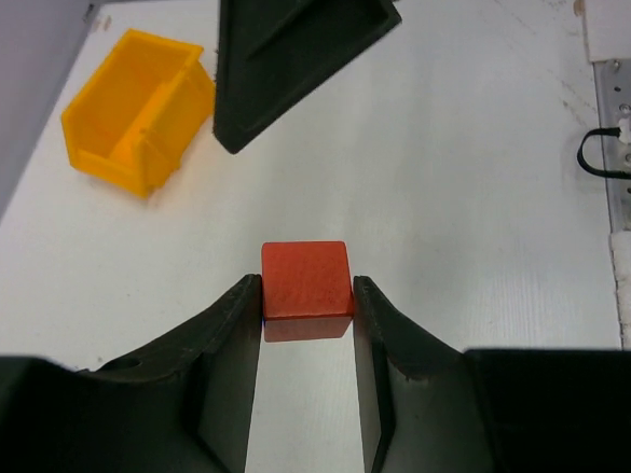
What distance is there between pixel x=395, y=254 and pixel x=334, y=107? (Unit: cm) 20 centimeters
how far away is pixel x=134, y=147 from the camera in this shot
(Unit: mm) 449 millimeters
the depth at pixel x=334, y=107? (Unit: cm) 51 centimeters
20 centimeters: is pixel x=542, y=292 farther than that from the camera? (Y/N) Y
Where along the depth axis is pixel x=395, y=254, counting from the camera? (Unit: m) 0.42 meters
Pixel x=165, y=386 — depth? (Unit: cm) 6 centimeters
